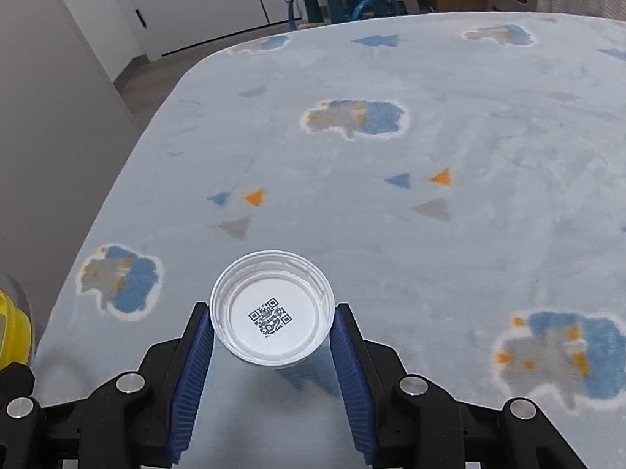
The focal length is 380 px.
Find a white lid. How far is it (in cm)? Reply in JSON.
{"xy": [273, 305], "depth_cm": 12.5}
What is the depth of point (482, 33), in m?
0.334
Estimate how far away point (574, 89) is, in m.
0.243
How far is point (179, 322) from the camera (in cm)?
22.5
